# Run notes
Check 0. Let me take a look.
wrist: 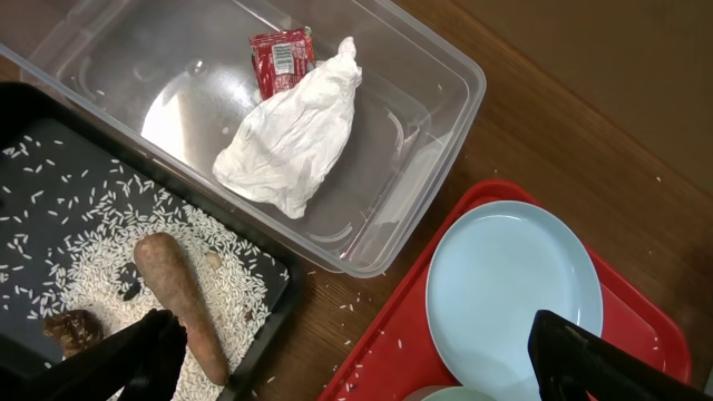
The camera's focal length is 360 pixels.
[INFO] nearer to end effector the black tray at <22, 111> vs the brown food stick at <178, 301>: brown food stick
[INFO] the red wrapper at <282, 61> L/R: left
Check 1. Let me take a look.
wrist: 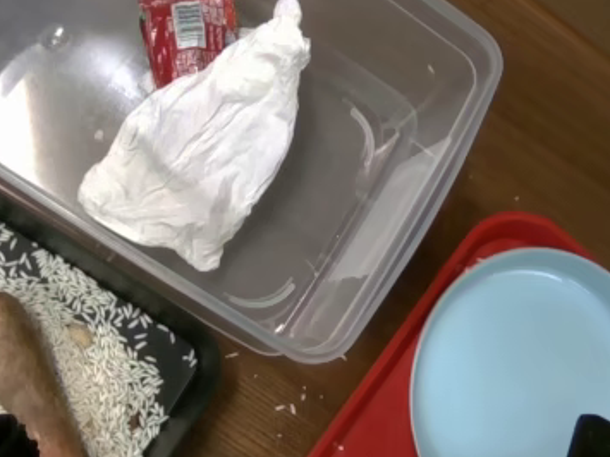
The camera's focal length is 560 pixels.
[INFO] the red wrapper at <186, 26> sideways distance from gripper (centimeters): 6.5 left
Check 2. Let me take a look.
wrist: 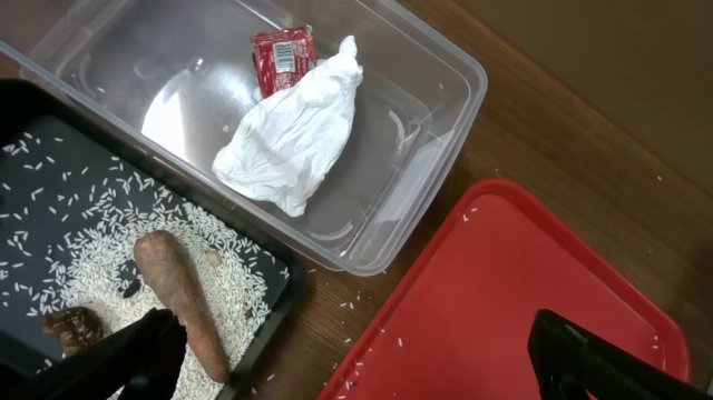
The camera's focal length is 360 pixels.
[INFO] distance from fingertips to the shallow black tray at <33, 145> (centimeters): 33.3
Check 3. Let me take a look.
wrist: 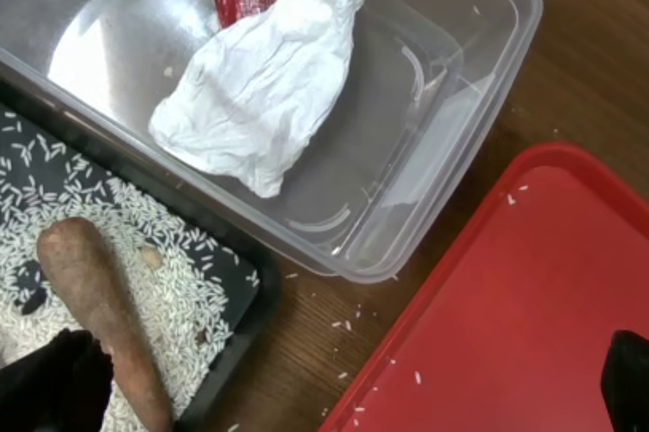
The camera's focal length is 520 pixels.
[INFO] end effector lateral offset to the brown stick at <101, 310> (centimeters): 13.1 left
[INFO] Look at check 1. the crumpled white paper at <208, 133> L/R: left
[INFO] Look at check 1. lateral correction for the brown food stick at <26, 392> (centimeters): 13.1 left
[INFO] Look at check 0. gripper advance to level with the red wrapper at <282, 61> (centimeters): 26.8
